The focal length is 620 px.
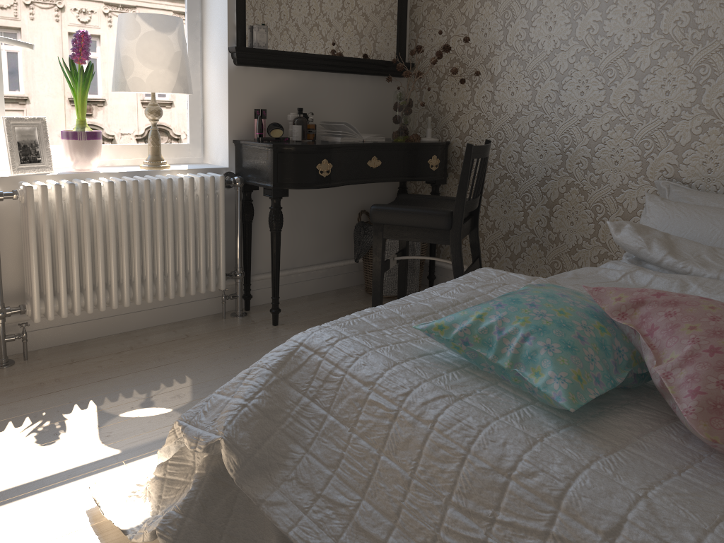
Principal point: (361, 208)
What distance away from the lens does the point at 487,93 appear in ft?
10.2

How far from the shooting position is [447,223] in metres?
2.47

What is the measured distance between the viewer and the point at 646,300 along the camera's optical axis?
3.49 ft

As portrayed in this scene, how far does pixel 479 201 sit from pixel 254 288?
1.17 m

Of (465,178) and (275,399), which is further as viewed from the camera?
(465,178)

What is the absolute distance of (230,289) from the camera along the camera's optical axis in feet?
9.85

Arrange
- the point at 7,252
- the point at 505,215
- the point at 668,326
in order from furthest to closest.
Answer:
the point at 505,215 → the point at 7,252 → the point at 668,326

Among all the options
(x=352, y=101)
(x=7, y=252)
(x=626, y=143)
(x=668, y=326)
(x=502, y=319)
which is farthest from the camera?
(x=352, y=101)

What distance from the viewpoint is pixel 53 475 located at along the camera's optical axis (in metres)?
1.65

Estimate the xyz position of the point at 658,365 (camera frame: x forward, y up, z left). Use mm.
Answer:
(968, -243, -460)

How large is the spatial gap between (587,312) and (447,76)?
7.79ft

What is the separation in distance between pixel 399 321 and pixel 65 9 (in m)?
2.11

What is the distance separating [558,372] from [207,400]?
77 cm

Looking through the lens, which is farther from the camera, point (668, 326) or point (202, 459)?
point (202, 459)

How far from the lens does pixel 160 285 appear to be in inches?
103

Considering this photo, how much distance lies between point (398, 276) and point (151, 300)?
1.13 metres

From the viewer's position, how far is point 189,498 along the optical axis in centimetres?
122

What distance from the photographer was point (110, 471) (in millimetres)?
1672

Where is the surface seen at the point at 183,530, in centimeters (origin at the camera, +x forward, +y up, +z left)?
(119, -61, 34)

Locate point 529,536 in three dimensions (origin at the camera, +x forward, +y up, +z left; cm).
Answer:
(84, -44, -23)

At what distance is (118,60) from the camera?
260cm

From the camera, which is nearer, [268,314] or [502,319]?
[502,319]

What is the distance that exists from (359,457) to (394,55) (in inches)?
106
